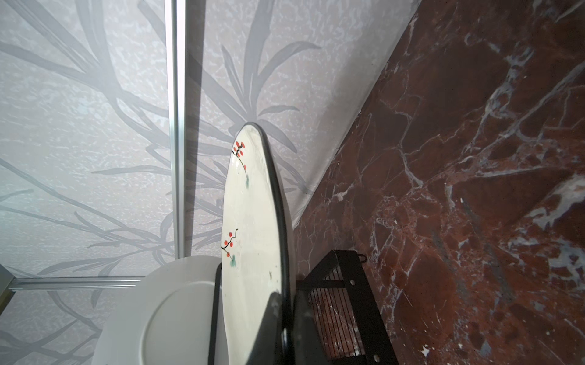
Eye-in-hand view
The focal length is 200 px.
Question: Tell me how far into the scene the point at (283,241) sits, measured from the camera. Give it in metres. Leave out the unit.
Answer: 0.08

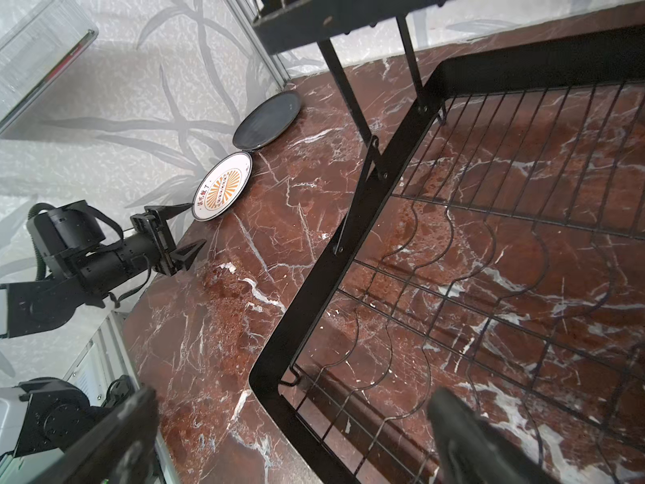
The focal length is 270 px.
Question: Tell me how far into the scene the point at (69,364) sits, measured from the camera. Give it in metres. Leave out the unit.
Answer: 0.57

